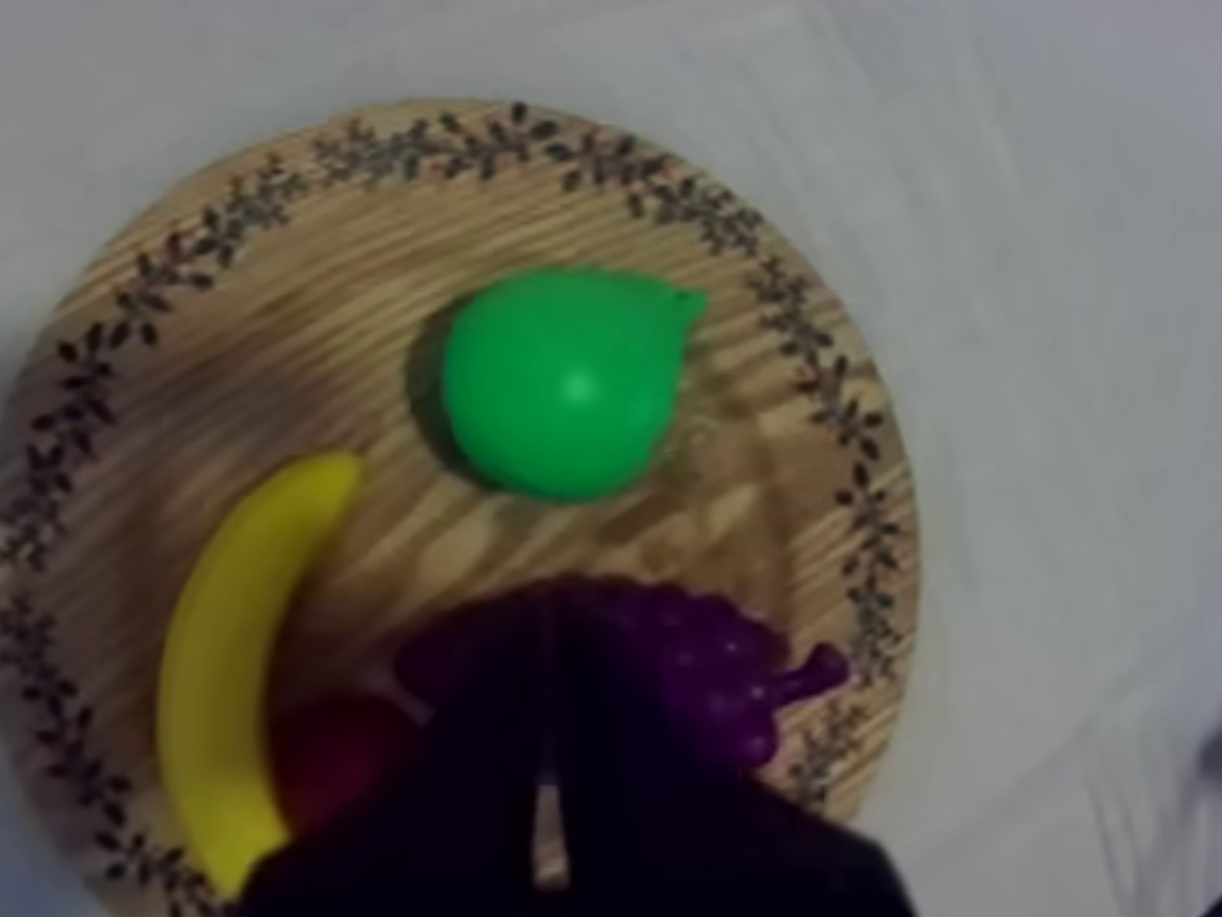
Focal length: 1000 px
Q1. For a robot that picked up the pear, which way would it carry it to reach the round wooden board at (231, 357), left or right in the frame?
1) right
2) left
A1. 2

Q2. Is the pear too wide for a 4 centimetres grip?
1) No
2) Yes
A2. 2

